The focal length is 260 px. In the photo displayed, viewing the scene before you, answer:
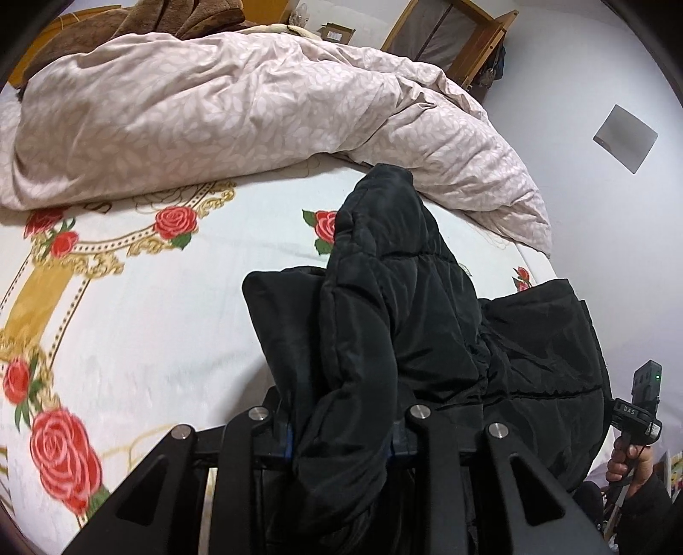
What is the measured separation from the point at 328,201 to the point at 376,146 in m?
0.202

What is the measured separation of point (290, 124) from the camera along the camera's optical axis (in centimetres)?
32.9

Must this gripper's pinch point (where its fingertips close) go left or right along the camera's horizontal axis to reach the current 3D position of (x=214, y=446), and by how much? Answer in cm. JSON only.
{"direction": "left", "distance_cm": 3.7}

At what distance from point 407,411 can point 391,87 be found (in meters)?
0.570

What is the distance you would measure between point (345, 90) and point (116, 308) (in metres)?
0.457

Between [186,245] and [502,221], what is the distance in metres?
0.753

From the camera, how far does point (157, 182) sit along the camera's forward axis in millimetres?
271

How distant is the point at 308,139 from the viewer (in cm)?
37.2

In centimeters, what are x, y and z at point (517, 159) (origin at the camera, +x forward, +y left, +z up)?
(56.3, -52.6, 39.1)

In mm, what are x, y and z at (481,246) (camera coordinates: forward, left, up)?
(572, -354, 116)

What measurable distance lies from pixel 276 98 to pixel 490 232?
636mm

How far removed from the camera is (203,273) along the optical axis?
26.0cm

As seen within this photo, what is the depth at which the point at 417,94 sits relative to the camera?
43.7 centimetres

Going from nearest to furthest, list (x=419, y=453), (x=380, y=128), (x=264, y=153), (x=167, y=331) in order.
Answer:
(x=419, y=453) < (x=167, y=331) < (x=264, y=153) < (x=380, y=128)

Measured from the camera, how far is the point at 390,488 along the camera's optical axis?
6.7cm

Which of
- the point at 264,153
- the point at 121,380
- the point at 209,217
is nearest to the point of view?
the point at 121,380

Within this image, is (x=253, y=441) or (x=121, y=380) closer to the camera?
(x=253, y=441)

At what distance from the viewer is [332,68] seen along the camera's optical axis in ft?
1.097

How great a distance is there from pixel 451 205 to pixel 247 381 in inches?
23.63

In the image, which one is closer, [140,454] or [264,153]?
[140,454]

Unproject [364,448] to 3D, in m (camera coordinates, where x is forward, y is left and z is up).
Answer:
(0.066, -0.008, -0.045)

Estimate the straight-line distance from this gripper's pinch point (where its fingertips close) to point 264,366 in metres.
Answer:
0.126

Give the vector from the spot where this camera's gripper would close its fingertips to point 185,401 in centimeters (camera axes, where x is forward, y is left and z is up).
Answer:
(5.1, 12.8, -5.6)

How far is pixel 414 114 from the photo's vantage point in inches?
17.76

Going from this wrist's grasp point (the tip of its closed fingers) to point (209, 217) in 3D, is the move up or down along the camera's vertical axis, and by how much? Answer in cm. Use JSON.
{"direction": "up", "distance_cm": 13.5}

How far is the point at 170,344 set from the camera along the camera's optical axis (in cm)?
20.3
